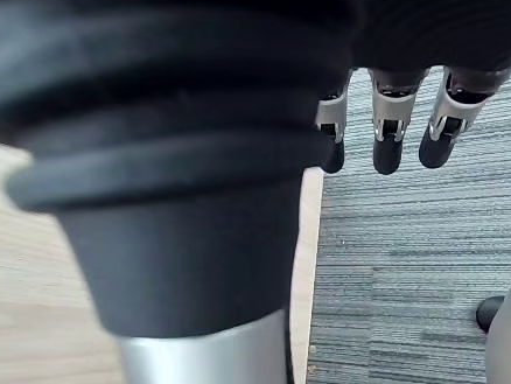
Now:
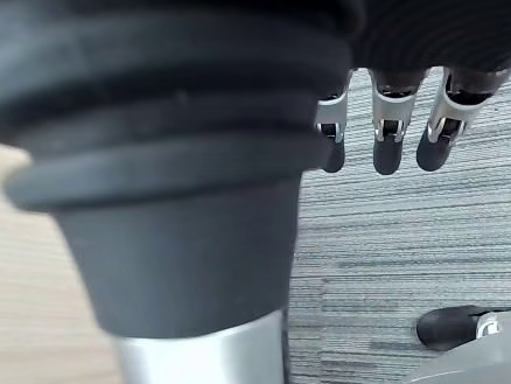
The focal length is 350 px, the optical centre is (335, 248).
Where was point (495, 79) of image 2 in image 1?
on the gripper
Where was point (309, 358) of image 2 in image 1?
[357, 348]
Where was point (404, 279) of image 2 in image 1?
[460, 269]
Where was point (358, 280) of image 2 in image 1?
[410, 269]
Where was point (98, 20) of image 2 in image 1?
on the gripper
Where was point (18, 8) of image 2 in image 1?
on the gripper
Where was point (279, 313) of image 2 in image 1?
on the gripper
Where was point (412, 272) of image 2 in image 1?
[469, 262]
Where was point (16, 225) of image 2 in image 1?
hidden
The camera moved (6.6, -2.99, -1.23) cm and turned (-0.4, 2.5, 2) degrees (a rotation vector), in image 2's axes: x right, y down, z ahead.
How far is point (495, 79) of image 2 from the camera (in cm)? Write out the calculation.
Match in image 1: it moves with the camera, so can't triangulate
Depth by eye ≈ 9.6 cm
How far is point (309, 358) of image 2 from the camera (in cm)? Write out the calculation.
Match in image 1: (357, 348)
Lens distortion: small
Corrected for the turn = (357, 348) rotated by (0.4, -2.5, -2) degrees = (345, 345)
Disparity in x = 345 - 309 = 36 px
Pixels from centre = 345 - 335 = 10 px
Depth = (focal length × move right - pixels from centre × move ahead) / disparity = (350 × 6.6 - 10 × (-1.23)) / 36 = (2310 - (-12.3)) / 36 = 2322.3 / 36 = 64.5 cm
